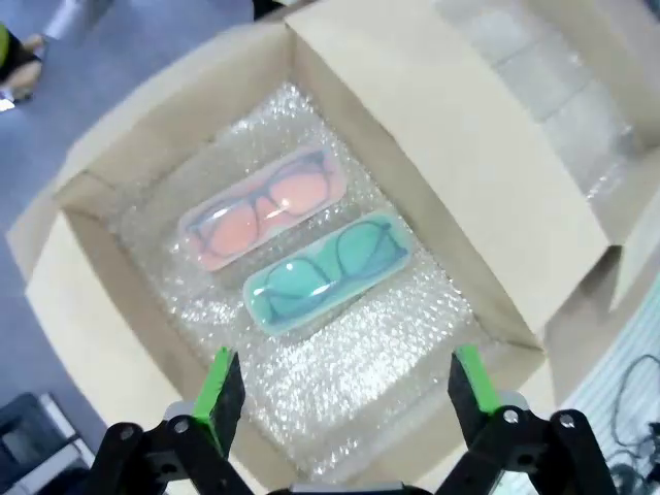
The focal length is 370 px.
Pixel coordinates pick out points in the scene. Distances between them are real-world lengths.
The estimated distance from the point at 53,444 to the point at 521,269 is 1.59 m.
Looking through the camera, the point at 513,299 is about 0.23 m away.
Looking through the camera, the point at 521,269 is about 0.23 m away.
